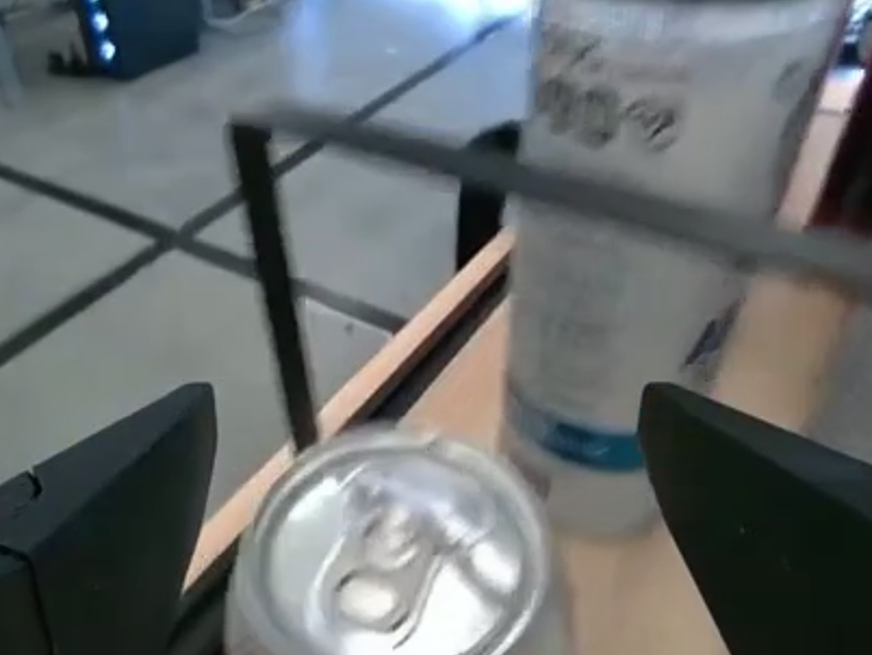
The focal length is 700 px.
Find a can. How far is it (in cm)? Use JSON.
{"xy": [391, 560], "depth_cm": 12.1}
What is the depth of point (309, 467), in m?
0.138
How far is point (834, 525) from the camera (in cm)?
6.8
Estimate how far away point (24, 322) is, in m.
1.605
